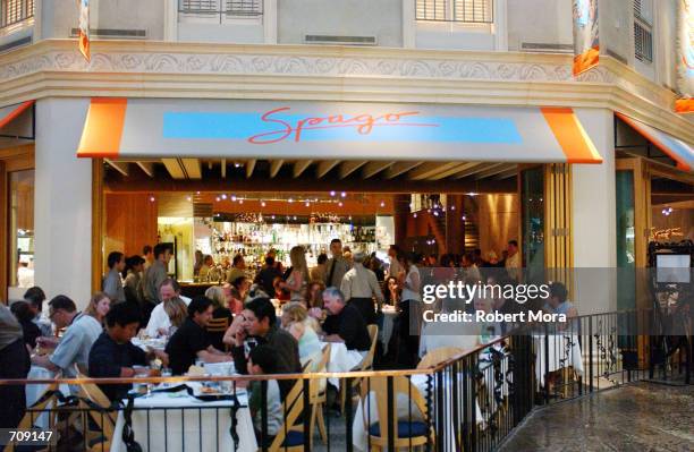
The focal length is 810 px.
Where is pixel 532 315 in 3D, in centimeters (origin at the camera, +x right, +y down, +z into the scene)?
(275, 133, 1209)

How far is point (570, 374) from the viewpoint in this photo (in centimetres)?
1073

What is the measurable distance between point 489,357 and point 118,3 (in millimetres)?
7363

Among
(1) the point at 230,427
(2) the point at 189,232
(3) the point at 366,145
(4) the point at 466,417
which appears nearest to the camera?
(1) the point at 230,427

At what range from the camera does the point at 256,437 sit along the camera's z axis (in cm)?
645

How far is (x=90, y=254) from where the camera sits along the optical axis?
36.8 feet

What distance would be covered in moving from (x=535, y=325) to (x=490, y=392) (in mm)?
2228

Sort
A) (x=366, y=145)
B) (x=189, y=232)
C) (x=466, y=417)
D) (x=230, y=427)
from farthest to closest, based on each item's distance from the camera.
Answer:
(x=189, y=232) > (x=366, y=145) > (x=466, y=417) > (x=230, y=427)

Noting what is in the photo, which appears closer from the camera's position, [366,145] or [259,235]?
[366,145]

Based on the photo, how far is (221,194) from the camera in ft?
58.0

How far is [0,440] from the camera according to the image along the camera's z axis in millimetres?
5562

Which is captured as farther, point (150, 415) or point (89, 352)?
point (89, 352)

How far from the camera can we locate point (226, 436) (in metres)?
5.68

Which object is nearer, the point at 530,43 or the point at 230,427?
the point at 230,427

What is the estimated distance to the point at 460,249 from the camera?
23328mm

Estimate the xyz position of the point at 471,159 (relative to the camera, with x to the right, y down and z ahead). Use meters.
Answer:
(1.73, -0.93, 11.37)

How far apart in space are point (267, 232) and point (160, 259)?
7.26m

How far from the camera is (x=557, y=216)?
12.4 metres

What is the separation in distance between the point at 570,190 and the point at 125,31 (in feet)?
22.9

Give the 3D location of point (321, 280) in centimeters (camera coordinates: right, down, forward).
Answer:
(-49, 105, 1562)

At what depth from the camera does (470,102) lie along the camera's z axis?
39.9 ft

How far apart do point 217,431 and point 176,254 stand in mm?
13751

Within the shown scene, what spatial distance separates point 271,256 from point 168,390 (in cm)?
930
